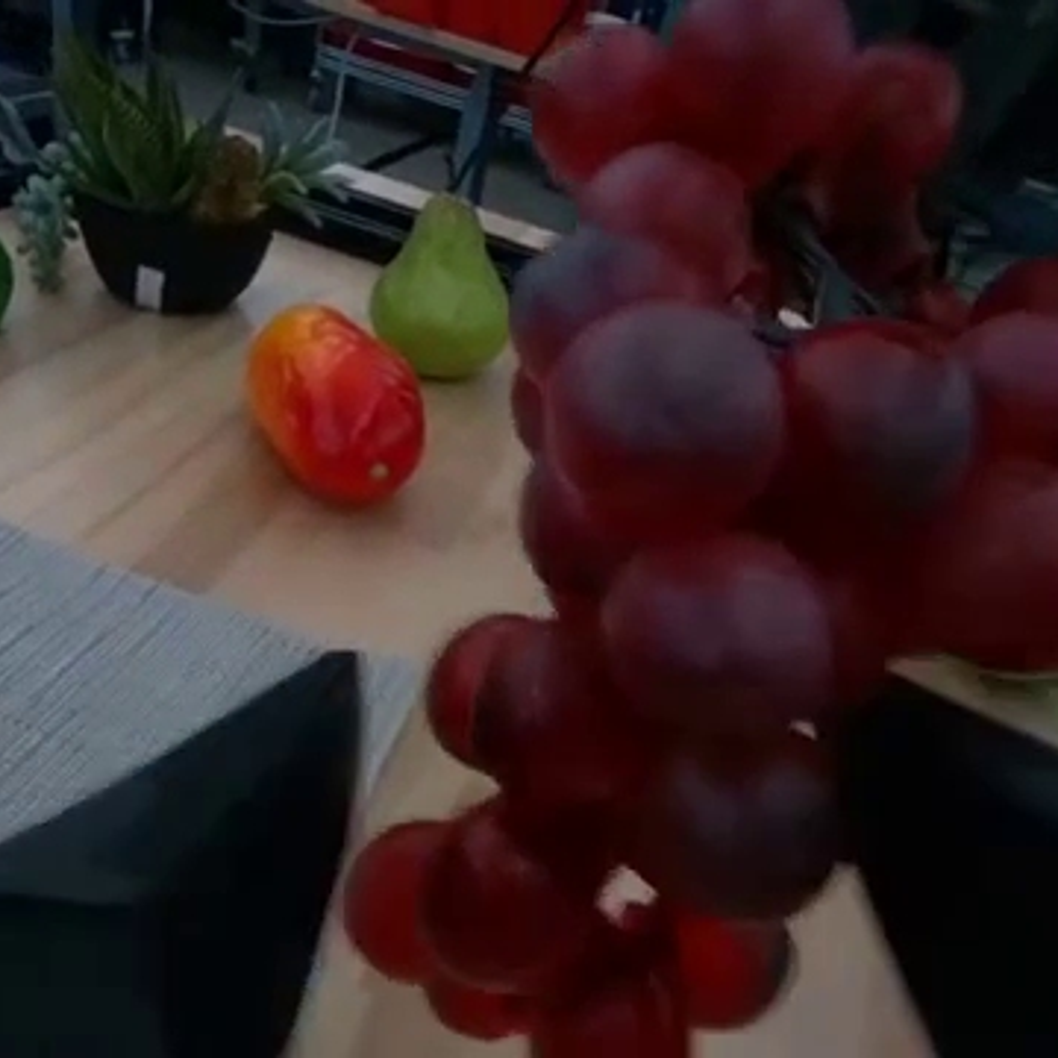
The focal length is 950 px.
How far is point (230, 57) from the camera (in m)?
3.643
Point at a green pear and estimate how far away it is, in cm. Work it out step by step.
Pixel: (439, 298)
Endpoints: (403, 249), (501, 346)
Apparent size = sqrt((501 - 403)^2 + (346 - 249)^2) = 138 px
Actual size ≈ 7.0 cm
Distance from the camera = focal length * actual size / apparent size = 950 * 7.0 / 138 = 48.2 cm
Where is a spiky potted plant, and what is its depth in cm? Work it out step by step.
Pixel: (177, 186)
Endpoints: (128, 300), (198, 125)
Apparent size = sqrt((198 - 128)^2 + (300 - 125)^2) = 188 px
Actual size ≈ 9.3 cm
Distance from the camera = focal length * actual size / apparent size = 950 * 9.3 / 188 = 47.0 cm
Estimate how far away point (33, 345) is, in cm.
43.6
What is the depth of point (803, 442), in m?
0.078
